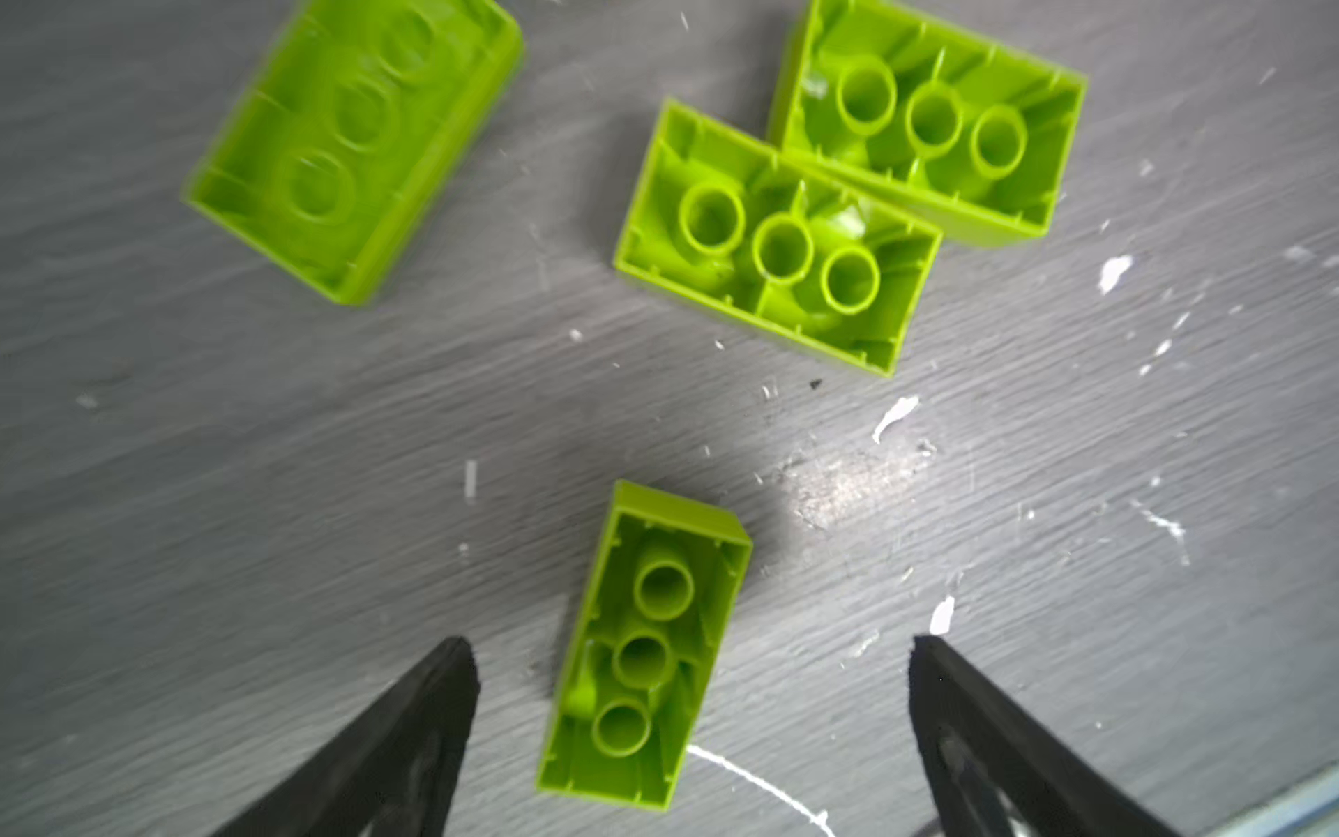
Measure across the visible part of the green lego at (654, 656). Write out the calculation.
Physical span ≈ 3.3 cm
Edge pixels: (572, 632), (710, 673)
Span in pixels = √((710 − 572)² + (673 − 632)²) = 144 px
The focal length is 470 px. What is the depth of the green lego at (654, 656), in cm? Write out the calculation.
Distance from the camera = focal length × physical span / span in pixels = 470 × 3.3 / 144 = 10.8 cm
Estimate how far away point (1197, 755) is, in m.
0.163
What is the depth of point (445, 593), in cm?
11.8
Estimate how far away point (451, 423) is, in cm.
11.3
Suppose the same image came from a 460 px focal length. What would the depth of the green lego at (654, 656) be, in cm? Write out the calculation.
Distance from the camera = focal length × physical span / span in pixels = 460 × 3.3 / 144 = 10.5 cm
